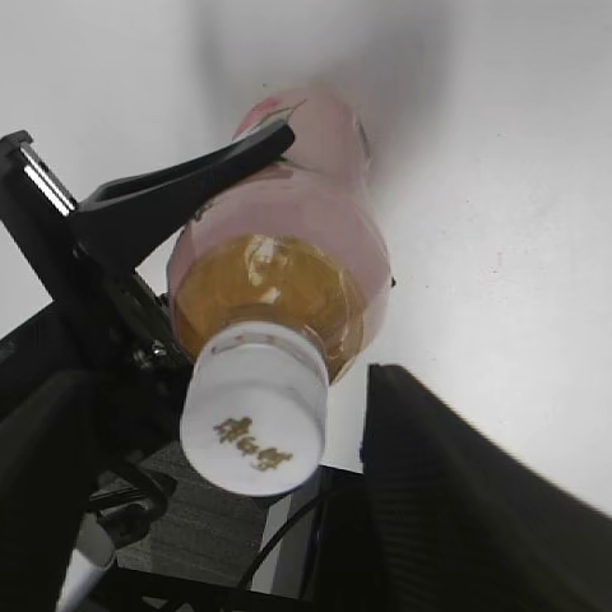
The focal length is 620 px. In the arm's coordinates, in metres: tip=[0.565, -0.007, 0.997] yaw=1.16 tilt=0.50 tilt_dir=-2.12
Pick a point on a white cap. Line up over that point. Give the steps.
White cap: pixel (253, 421)
Spot straight below the gripper: (272, 368)
Gap right in the image ~ -0.001 m
Gap up in the image ~ -0.010 m
Image right, in the arm's axes = (cos(yaw), sin(yaw)) = (cos(1.16), sin(1.16)) = (0.399, 0.917)
Image up, in the arm's axes = (-sin(yaw), cos(yaw)) = (-0.917, 0.399)
Move = gap right * image right + gap up * image up = -0.001 * (0.399, 0.917) + (-0.010) * (-0.917, 0.399) = (0.009, -0.005) m
Target = tip + move = (0.565, -0.007) + (0.009, -0.005) = (0.574, -0.012) m
Distance to move = sqrt(0.009**2 + (-0.005)**2) = 0.010 m
Lined up already (within 0.02 m)? 0.010 < 0.02, so yes
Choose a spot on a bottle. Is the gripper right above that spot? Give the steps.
Bottle: pixel (278, 270)
Spot straight below the gripper: (272, 368)
Gap right in the image ~ -0.014 m
Gap up in the image ~ 0.008 m
Image right, in the arm's axes = (cos(yaw), sin(yaw)) = (cos(1.16), sin(1.16)) = (0.399, 0.917)
Image up, in the arm's axes = (-sin(yaw), cos(yaw)) = (-0.917, 0.399)
Move = gap right * image right + gap up * image up = -0.014 * (0.399, 0.917) + 0.008 * (-0.917, 0.399) = (-0.013, -0.010) m
Target = tip + move = (0.565, -0.007) + (-0.013, -0.010) = (0.552, -0.017) m
Distance to move = sqrt((-0.013)**2 + (-0.010)**2) = 0.016 m
Lined up (within 0.02 m)? 0.016 < 0.02, so yes
